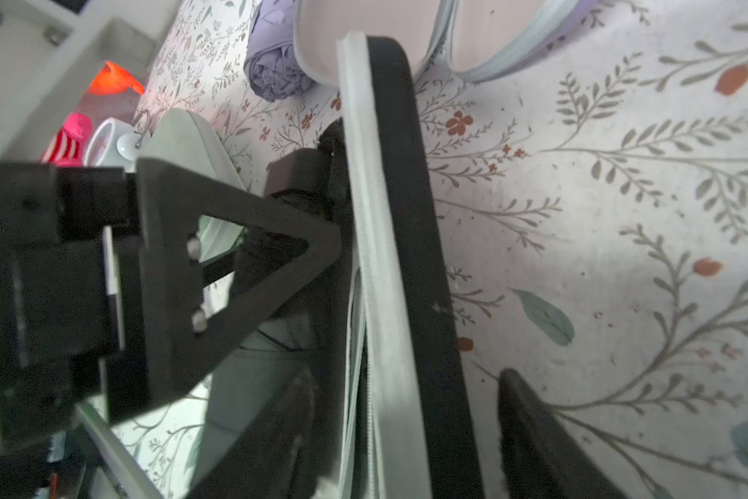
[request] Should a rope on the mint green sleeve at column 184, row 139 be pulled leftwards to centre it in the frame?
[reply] no
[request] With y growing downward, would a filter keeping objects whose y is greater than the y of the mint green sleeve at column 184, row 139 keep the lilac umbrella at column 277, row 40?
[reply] no
